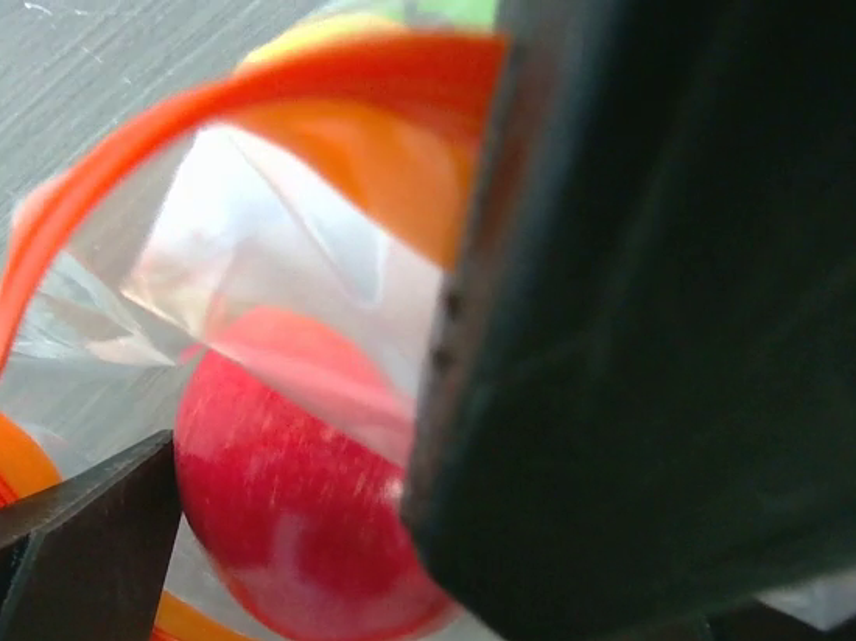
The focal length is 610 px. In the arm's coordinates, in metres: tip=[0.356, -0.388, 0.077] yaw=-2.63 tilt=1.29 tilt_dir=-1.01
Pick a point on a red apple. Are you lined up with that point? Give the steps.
Red apple: at (290, 501)
Spot straight below the gripper: (383, 493)
Offset right in the image: about -0.007 m
Offset up in the image: about -0.021 m
Image right, in the arm's axes = (cos(yaw), sin(yaw)) = (cos(-2.63), sin(-2.63)) = (-0.872, -0.490)
Image up, in the arm's axes = (-sin(yaw), cos(yaw)) = (0.490, -0.872)
Move = offset right * image right + offset up * image up = -0.007 * (-0.872, -0.490) + (-0.021) * (0.490, -0.872) = (-0.004, 0.022) m
New position = tip + move = (0.356, -0.388) + (-0.004, 0.022) = (0.352, -0.366) m
Length of the move = sqrt((-0.004)^2 + 0.022^2) = 0.022 m
Lined up (within 0.02 m)? 0.022 >= 0.02, so no
